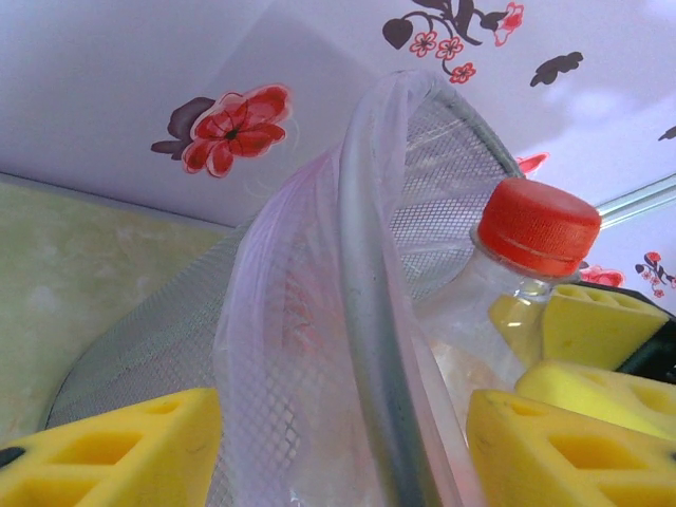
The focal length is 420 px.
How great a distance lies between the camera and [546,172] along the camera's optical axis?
524 millimetres

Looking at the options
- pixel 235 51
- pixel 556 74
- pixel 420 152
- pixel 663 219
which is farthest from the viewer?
pixel 663 219

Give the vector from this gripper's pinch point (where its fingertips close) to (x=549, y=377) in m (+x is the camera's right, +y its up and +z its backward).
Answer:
(0.056, -0.004, -0.016)

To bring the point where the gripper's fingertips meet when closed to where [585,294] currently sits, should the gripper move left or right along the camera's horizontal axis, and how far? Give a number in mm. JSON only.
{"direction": "right", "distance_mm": 98}

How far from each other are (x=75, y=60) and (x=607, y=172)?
61.8 centimetres

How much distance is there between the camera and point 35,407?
0.848ft

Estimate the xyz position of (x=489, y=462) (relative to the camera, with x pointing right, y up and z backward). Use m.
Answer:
(0.030, -0.041, -0.081)

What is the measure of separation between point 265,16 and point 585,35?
0.823 ft

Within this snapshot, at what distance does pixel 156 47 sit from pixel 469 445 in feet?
0.88

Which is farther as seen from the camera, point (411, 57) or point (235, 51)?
point (411, 57)

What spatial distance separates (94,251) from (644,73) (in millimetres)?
508

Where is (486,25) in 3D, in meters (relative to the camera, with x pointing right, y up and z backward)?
(0.105, 0.161, -0.292)

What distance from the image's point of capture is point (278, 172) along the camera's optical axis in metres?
0.40

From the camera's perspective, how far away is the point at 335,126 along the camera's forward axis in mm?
353

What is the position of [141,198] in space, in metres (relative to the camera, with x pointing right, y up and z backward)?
(-0.181, 0.051, -0.378)

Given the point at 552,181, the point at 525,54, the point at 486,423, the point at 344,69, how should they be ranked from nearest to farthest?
the point at 486,423 → the point at 344,69 → the point at 525,54 → the point at 552,181

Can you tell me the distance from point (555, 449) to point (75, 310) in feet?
1.06

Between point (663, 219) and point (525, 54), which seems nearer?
point (525, 54)

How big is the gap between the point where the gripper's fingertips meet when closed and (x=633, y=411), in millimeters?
70

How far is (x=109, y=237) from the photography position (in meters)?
0.34

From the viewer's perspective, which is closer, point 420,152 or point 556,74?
point 420,152

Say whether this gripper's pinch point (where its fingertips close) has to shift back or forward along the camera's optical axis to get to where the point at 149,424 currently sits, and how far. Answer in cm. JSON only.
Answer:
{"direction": "back", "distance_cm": 2.3}

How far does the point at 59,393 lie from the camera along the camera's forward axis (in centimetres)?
26.2

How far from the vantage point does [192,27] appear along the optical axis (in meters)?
0.24

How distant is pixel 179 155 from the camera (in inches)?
13.44

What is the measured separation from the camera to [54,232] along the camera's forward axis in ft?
1.01
